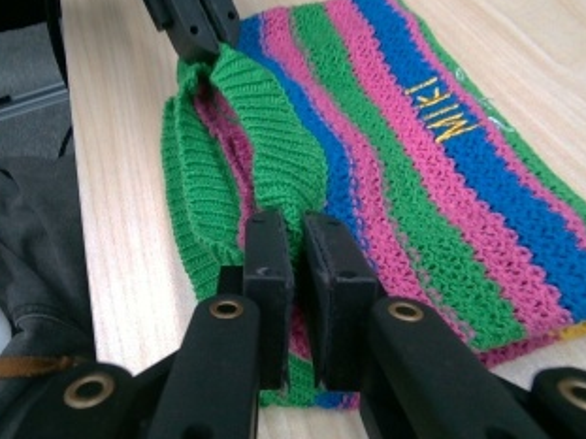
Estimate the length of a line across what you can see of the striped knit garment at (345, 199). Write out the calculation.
Real size ≈ 12.4 cm
Edges: (218, 59), (494, 363)
Apparent size = √((494 − 218)² + (363 − 59)²) = 411 px
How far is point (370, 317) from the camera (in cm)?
6.9
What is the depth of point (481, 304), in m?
0.09
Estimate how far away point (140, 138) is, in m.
0.20
